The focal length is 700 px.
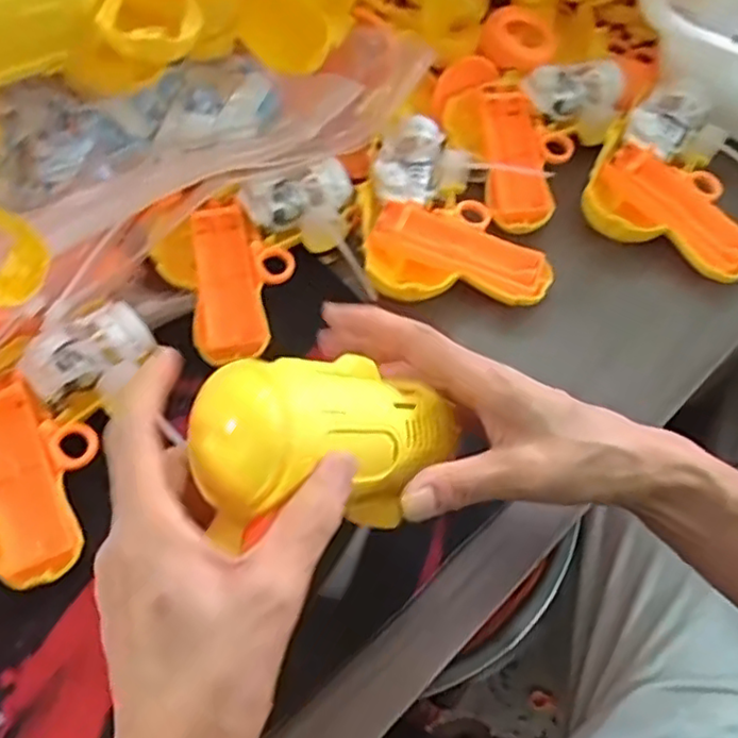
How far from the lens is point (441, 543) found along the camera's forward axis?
37.4cm

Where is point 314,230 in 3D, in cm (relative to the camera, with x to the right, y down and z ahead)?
(-3.6, -9.2, 46.1)

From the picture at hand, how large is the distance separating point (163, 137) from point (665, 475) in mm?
369

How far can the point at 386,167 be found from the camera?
465mm

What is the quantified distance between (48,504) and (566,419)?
0.878 ft

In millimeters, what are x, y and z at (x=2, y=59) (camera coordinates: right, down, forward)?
(-170, -144, 323)

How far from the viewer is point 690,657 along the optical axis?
475 millimetres

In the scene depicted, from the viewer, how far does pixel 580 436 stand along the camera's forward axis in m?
0.301

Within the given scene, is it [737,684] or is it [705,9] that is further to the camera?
[705,9]

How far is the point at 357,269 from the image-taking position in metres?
0.449

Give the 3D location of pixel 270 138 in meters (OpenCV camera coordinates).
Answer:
(-0.066, -0.156, 0.472)

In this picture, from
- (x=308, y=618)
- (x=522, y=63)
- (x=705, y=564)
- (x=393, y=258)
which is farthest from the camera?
(x=522, y=63)

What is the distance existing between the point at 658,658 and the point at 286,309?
35.2cm

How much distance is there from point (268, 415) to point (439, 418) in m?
0.104

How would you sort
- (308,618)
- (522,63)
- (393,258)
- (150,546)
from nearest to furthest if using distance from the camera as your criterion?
(150,546) < (308,618) < (393,258) < (522,63)

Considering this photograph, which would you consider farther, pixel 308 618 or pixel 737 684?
pixel 737 684

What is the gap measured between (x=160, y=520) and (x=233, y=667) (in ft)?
0.177

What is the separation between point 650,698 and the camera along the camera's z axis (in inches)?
18.19

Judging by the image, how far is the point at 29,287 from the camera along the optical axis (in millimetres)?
361

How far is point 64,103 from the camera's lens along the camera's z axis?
425 millimetres

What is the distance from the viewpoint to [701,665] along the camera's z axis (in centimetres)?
46.9

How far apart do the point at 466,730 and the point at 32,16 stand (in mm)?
543

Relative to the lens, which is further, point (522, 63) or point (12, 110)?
point (522, 63)
